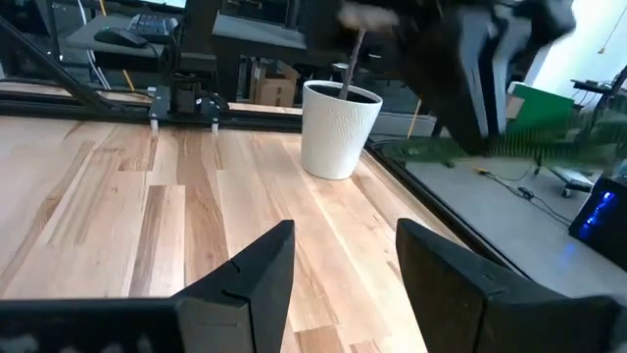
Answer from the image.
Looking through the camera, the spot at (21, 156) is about 16.1 inches away.
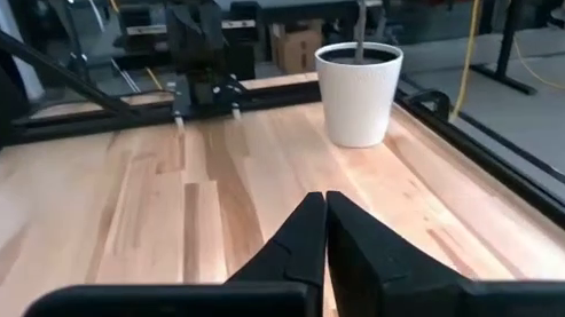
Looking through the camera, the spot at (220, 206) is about 18.5 inches away.
